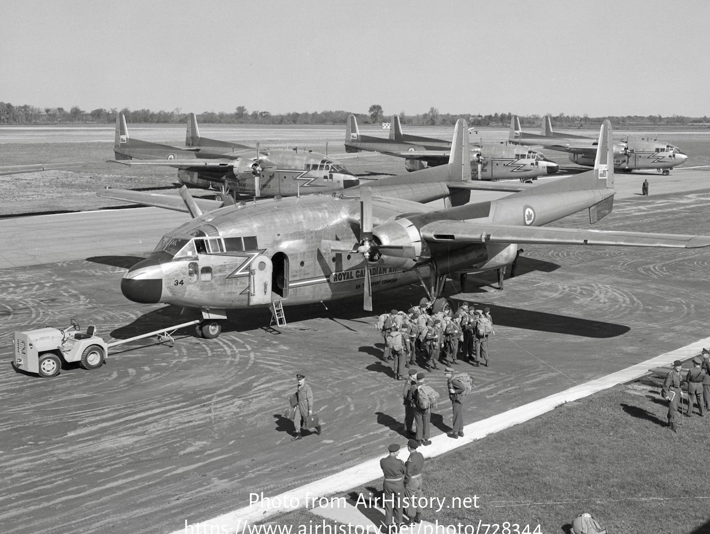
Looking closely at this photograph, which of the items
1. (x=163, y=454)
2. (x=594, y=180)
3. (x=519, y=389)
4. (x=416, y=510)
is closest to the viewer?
(x=416, y=510)

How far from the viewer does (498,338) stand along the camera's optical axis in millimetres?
23005

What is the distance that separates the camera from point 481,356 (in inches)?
810

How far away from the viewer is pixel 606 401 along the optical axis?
57.1 feet

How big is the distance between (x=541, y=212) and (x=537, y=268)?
497cm

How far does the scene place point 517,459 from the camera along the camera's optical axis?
566 inches

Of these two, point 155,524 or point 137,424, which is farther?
point 137,424

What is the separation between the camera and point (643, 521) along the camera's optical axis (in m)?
11.9

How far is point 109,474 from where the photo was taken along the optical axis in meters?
13.8

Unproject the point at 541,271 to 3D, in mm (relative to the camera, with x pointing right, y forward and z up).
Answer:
(8562, 32743, -208)

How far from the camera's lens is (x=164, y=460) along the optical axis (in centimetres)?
1442

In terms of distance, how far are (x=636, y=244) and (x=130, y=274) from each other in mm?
14967

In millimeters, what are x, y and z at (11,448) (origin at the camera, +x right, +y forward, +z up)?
(-7115, 14925, -3770)

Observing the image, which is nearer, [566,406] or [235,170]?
[566,406]

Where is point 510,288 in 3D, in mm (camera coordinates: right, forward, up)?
(6469, 29626, -899)

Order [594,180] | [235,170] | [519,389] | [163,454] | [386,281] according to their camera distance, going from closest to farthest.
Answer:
[163,454] < [519,389] < [386,281] < [594,180] < [235,170]

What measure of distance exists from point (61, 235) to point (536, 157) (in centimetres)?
4489

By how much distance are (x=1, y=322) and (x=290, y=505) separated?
16.2m

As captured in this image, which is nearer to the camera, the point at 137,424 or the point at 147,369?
the point at 137,424

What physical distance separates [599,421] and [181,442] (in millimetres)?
9321

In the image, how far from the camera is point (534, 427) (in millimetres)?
15917

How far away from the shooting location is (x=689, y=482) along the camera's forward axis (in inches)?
524

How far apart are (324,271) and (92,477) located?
37.3ft
